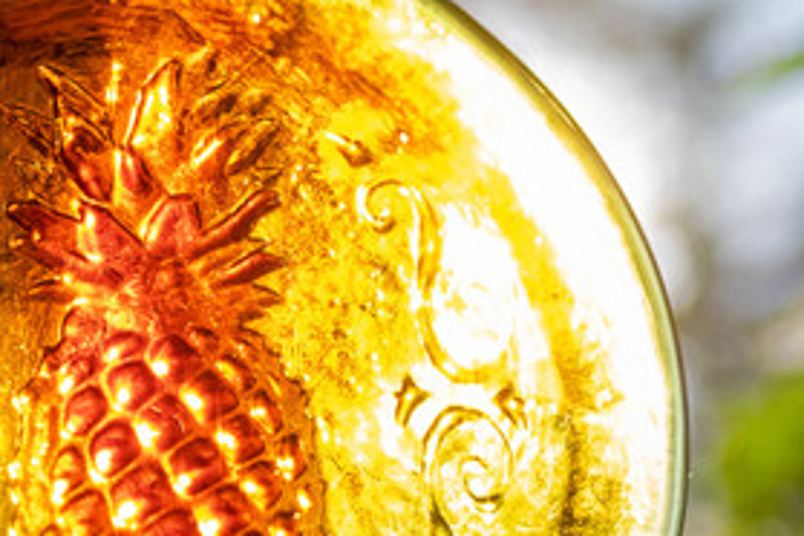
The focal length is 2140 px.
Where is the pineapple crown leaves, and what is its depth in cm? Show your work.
Pixel: (142, 206)
Opposite edges: (27, 113), (275, 295)
Size in the image = √((275 − 27)² + (295 − 113)²) = 308 px
Physical size ≈ 3.2 cm
Depth = focal length × physical size / size in the image = 2140 × 3.2 / 308 = 22.2 cm
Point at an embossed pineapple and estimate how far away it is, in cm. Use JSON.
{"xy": [159, 416], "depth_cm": 22.0}
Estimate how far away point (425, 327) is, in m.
0.219
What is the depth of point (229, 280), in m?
0.221
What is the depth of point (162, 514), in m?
0.222
